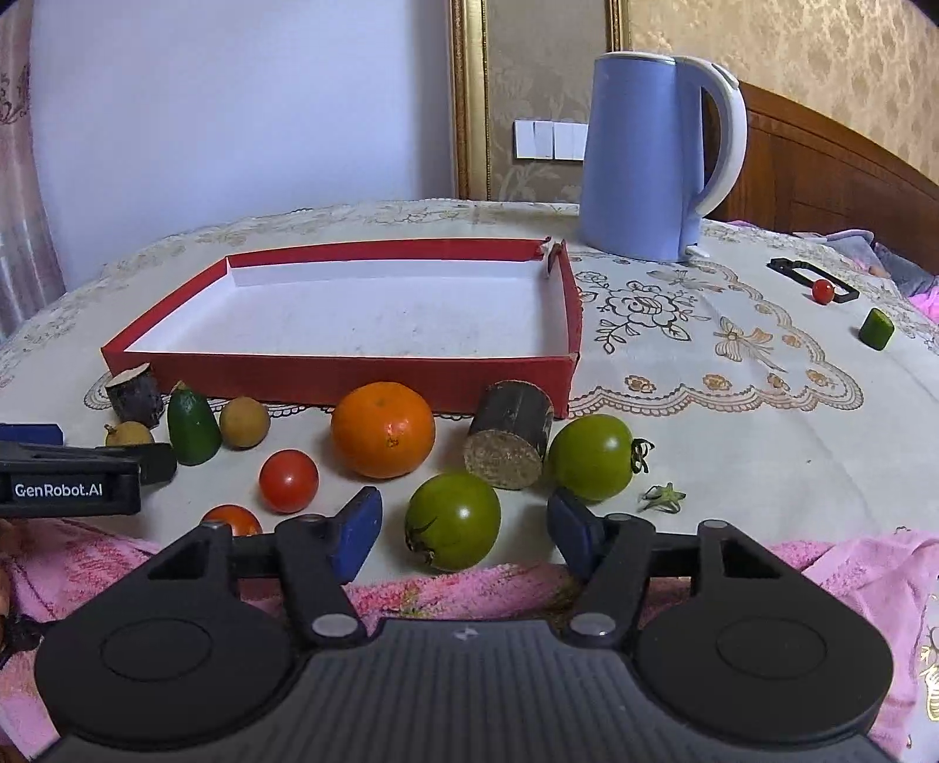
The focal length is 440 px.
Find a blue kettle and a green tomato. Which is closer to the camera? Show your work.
Blue kettle: pixel (647, 197), depth ≈ 38.6 cm
Green tomato: pixel (455, 515), depth ≈ 13.2 cm
Comparison: 13.2 < 38.6
Closer to the camera: green tomato
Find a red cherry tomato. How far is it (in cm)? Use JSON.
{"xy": [288, 480], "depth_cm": 15.7}
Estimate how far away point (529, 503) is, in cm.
17.0
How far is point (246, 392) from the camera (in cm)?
22.9
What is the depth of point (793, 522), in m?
0.14
